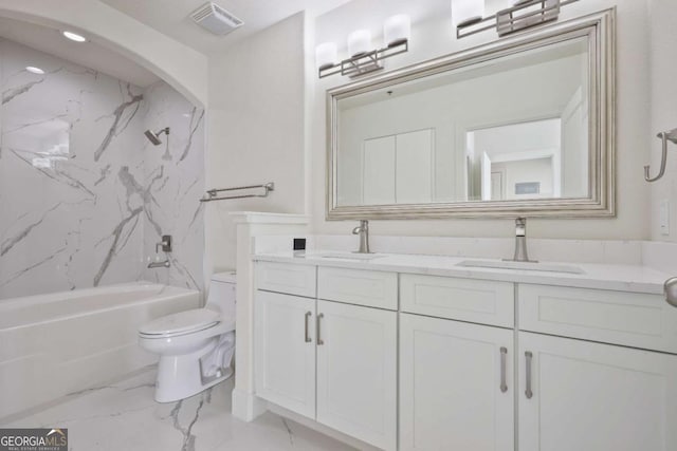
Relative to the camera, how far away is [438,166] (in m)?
1.71

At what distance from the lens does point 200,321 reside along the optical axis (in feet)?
6.40

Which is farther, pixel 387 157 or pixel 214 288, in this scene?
pixel 214 288

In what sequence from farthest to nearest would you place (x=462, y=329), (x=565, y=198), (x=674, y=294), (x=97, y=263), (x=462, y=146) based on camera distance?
1. (x=97, y=263)
2. (x=462, y=146)
3. (x=565, y=198)
4. (x=462, y=329)
5. (x=674, y=294)

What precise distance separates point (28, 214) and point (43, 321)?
46.3 inches

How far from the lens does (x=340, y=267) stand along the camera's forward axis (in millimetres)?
1426

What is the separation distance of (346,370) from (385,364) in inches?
8.0

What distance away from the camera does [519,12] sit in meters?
1.48

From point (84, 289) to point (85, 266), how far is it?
0.77 feet

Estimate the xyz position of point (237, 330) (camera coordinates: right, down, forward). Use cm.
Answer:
(-58, 60, 180)

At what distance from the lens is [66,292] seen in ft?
8.65

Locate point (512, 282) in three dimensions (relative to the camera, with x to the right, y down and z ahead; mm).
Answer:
(576, 189, 1041)

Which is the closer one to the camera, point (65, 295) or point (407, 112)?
point (407, 112)

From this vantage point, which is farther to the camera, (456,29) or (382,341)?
(456,29)

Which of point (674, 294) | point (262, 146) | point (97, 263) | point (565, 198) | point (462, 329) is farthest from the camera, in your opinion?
point (97, 263)

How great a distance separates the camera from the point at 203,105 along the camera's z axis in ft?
8.53

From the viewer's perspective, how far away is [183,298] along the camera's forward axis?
2.58 metres

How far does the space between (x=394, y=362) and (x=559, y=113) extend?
1319 mm

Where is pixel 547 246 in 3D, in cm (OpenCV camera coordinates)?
(93, 9, 140)

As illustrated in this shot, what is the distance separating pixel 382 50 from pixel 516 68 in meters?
0.70

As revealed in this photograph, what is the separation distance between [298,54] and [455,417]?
2.19 metres

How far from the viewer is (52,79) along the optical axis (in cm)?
266

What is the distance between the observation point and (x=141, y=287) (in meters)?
2.91
